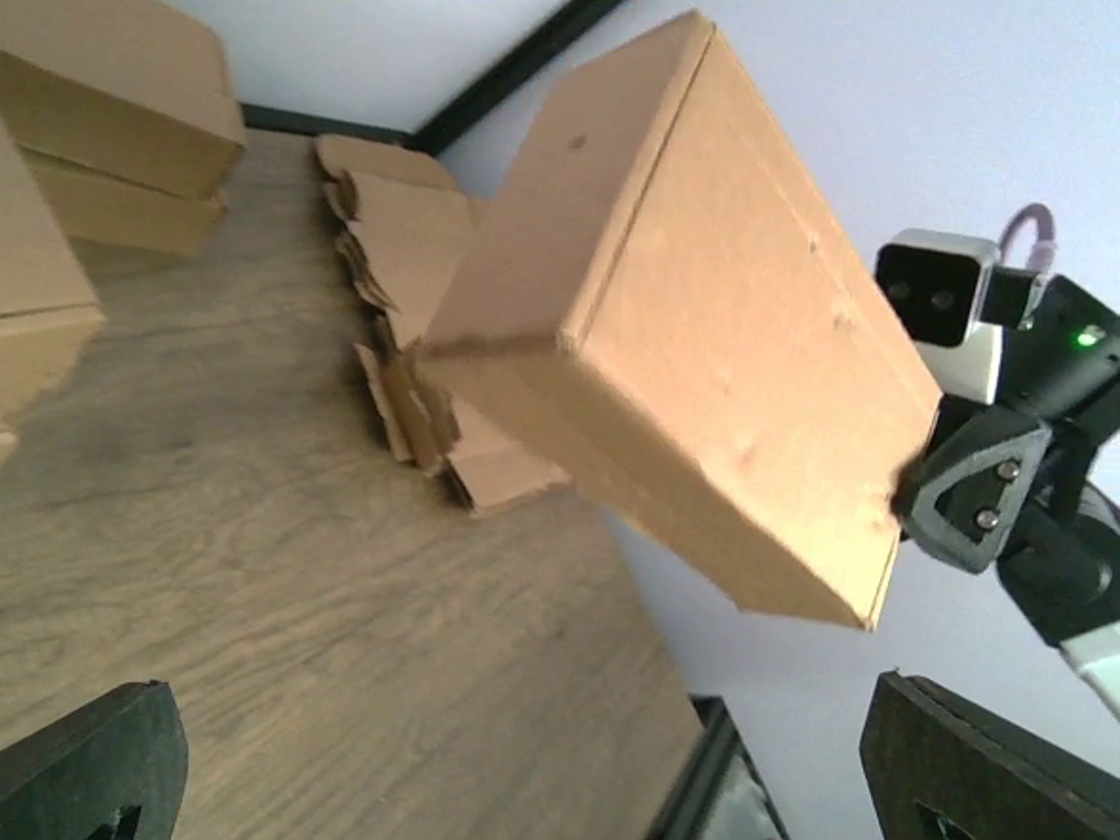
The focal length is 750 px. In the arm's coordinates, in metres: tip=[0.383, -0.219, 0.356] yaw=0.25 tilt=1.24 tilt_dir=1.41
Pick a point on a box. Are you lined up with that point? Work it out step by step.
Box: at (660, 312)
Where the gripper would land, going straight down: left of the picture
Error right in the picture ≈ 0.034 m
Error up in the picture ≈ 0.093 m
Picture right, in the arm's axes = (cos(yaw), sin(yaw)) = (cos(0.25), sin(0.25)) = (0.969, 0.247)
Picture up, in the arm's axes = (-sin(yaw), cos(yaw)) = (-0.247, 0.969)
Move = error right × picture right + error up × picture up = 0.034 × (0.969, 0.247) + 0.093 × (-0.247, 0.969) = (0.010, 0.099) m
Goal = tip + move = (0.383, -0.219) + (0.010, 0.099) = (0.393, -0.120) m
Distance to move = √(0.010² + 0.099²) = 0.100 m
Lined up (within 0.02 m)? 0.100 ≥ 0.02, so no
